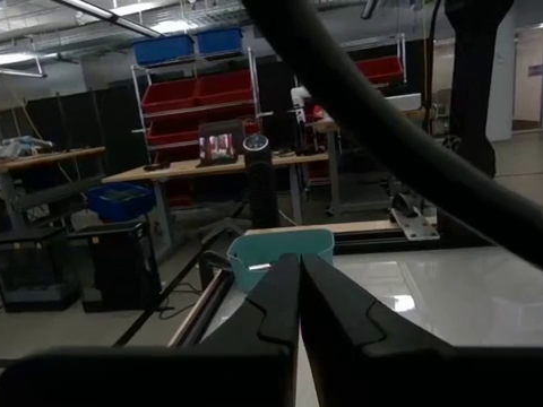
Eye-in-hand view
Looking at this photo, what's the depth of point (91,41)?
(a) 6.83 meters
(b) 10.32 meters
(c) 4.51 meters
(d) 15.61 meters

c

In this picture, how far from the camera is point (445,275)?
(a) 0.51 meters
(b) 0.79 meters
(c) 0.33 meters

a

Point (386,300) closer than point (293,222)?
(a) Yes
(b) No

a

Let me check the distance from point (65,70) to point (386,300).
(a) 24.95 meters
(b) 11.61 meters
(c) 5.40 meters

c

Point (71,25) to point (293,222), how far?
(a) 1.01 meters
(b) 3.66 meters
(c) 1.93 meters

b

